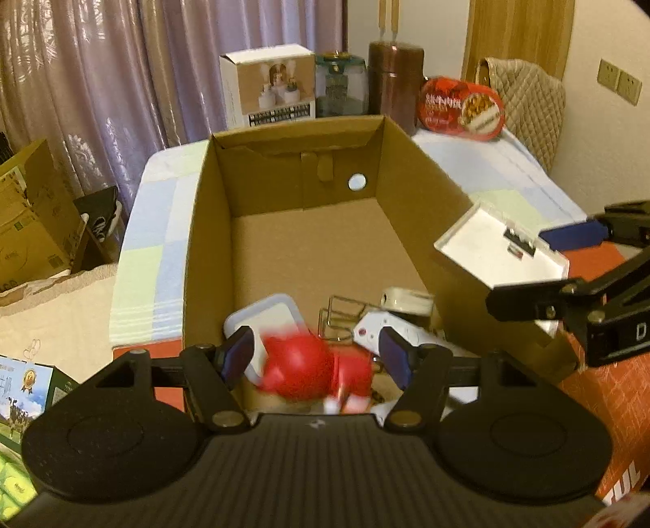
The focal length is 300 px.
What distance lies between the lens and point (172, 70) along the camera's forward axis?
100.3cm

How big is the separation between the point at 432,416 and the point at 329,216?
355 mm

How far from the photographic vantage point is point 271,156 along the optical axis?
0.347 m

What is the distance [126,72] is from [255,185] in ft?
4.004

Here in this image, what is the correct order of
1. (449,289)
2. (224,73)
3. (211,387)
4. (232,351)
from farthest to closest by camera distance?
(224,73) → (449,289) → (232,351) → (211,387)

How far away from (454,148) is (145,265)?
0.594 m

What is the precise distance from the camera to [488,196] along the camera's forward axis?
0.442 metres

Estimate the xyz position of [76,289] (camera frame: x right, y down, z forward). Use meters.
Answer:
(-0.669, 0.087, 0.647)

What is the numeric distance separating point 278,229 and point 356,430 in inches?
13.49

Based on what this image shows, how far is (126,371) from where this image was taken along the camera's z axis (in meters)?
0.078

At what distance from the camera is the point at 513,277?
6.22 inches

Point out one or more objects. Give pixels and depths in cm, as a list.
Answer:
- panel (484, 248): 17.3 cm
- open cardboard box (414, 195): 31.1 cm
- white square container (268, 317): 24.2 cm

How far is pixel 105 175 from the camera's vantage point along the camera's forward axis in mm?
1277

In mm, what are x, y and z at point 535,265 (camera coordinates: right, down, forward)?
(148, 5, 168)

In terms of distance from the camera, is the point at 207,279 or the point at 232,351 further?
the point at 207,279

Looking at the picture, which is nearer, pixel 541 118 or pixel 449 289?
pixel 449 289

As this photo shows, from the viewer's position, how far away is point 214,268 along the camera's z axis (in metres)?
0.250

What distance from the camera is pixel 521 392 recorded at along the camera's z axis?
0.060 meters
